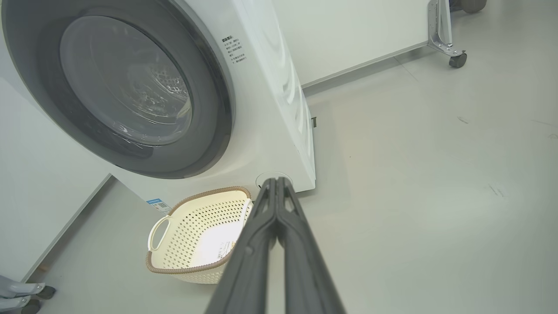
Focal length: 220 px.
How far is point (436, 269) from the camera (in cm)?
39.9
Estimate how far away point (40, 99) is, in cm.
45.9
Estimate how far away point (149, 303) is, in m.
0.609
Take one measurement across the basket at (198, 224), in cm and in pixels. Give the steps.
Real size: about 23.8 cm
Edges: (175, 277), (214, 190)
Apparent size = sqrt((214 - 175)^2 + (277 - 190)^2) = 95 px
